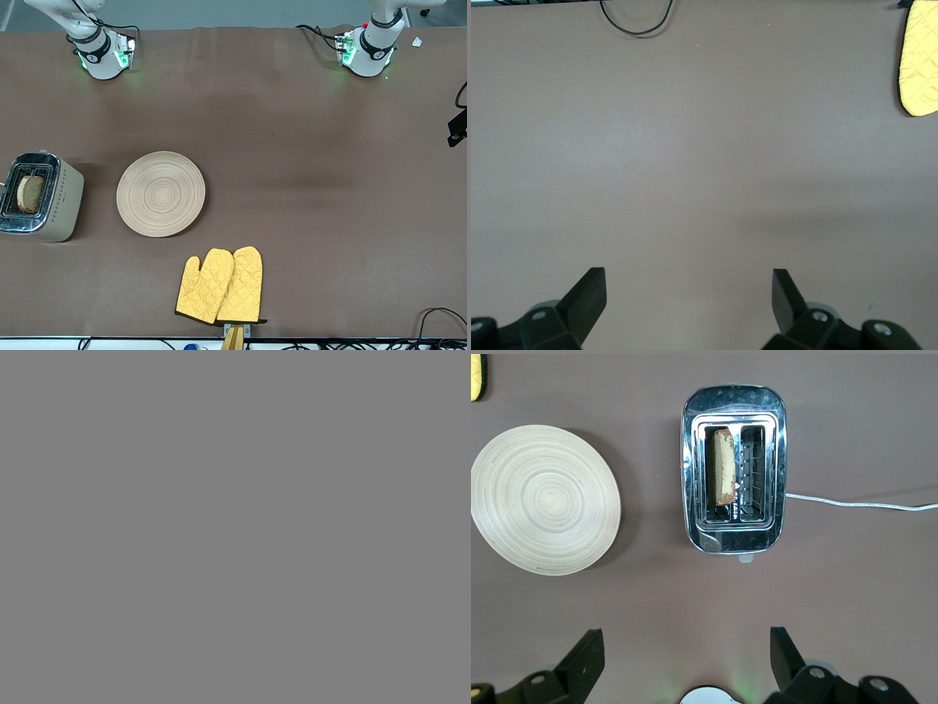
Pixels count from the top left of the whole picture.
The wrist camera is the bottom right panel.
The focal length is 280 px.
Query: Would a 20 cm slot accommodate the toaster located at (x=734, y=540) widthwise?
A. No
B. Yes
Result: B. Yes
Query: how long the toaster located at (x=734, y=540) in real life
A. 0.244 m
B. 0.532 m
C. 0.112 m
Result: A. 0.244 m
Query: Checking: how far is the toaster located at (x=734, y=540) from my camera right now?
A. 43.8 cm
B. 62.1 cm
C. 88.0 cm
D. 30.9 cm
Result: A. 43.8 cm
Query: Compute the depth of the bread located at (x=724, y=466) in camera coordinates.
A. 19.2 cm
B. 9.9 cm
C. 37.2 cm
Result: C. 37.2 cm
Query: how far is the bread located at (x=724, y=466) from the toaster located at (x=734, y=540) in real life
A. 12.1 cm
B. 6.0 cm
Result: A. 12.1 cm
